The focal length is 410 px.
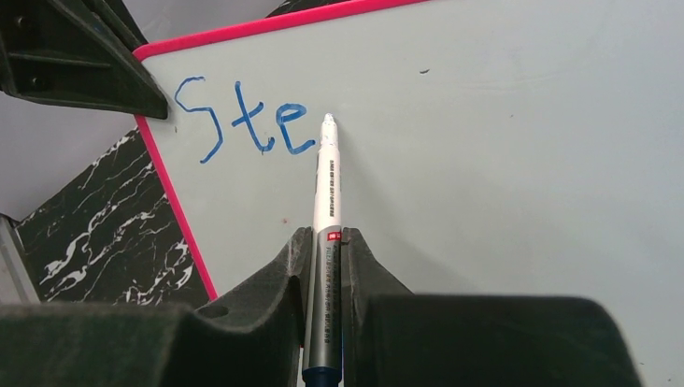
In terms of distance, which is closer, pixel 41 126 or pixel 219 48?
pixel 219 48

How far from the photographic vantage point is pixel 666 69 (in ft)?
0.513

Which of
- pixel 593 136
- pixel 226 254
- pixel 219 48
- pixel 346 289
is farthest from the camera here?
pixel 226 254

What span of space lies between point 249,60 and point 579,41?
5.76 inches

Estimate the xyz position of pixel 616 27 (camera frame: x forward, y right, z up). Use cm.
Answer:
(15.5, 10.8, 6.5)

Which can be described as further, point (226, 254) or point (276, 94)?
point (226, 254)

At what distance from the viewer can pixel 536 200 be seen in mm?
191

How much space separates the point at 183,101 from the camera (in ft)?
0.712

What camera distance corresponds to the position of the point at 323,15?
18.1 cm

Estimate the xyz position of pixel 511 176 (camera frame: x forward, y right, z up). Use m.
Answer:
(0.190, 0.080, 0.008)

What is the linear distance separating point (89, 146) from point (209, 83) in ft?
1.665

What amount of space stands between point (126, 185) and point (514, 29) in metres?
0.519

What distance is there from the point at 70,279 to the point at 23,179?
206 millimetres

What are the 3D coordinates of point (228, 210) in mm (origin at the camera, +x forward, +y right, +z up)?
(240, -67, -10)

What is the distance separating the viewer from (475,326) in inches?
1.26

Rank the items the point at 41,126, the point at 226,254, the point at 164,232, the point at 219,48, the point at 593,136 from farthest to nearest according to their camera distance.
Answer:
1. the point at 41,126
2. the point at 164,232
3. the point at 226,254
4. the point at 219,48
5. the point at 593,136

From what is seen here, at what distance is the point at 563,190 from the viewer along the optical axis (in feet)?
0.611

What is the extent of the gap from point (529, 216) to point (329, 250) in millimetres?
121

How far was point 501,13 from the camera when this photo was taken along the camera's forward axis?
16.3cm

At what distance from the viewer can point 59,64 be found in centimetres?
21.4

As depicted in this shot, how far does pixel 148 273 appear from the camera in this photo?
451 millimetres

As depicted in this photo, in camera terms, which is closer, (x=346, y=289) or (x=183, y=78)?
(x=346, y=289)

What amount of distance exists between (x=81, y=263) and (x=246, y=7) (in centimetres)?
45.7
